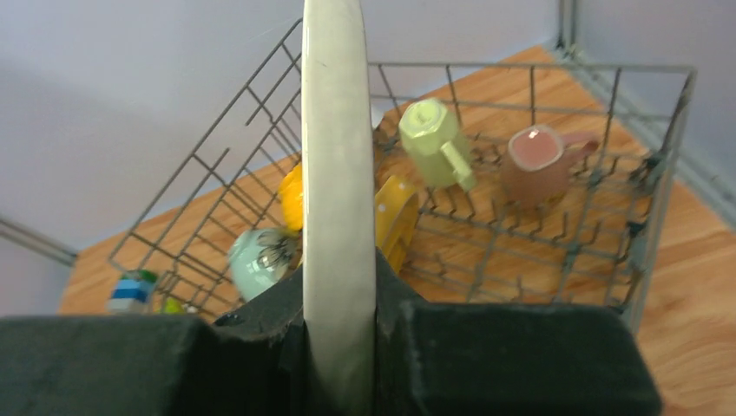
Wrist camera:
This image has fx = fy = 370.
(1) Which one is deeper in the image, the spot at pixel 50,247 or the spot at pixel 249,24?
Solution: The spot at pixel 50,247
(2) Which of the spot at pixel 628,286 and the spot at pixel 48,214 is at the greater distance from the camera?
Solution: The spot at pixel 48,214
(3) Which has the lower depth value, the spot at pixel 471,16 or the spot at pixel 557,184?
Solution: The spot at pixel 557,184
